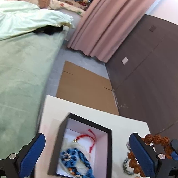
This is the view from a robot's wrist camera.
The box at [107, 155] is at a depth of 179mm.
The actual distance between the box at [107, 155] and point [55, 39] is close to 618mm.
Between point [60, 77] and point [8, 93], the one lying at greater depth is point [60, 77].
